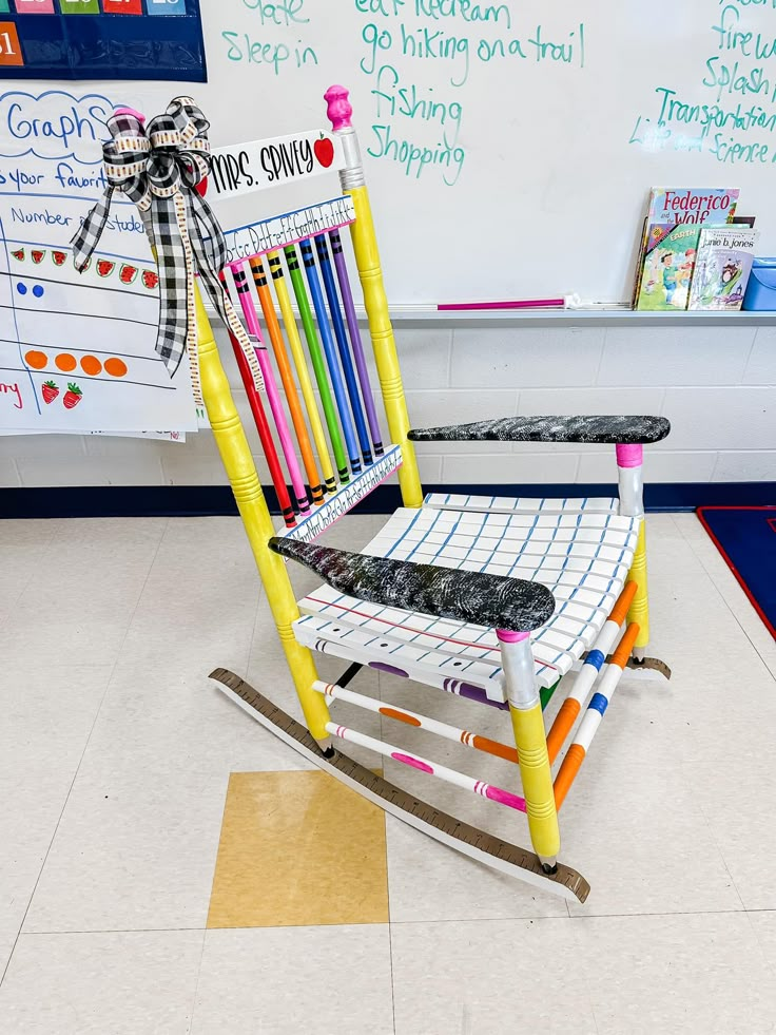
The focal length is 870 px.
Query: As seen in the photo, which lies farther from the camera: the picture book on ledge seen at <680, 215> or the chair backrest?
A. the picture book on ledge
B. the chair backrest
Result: A
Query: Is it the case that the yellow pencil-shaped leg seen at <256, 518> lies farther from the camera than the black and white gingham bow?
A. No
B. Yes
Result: B
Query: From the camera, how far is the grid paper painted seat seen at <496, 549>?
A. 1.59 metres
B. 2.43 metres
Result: A
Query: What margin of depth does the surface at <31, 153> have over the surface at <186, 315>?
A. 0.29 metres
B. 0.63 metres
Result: B
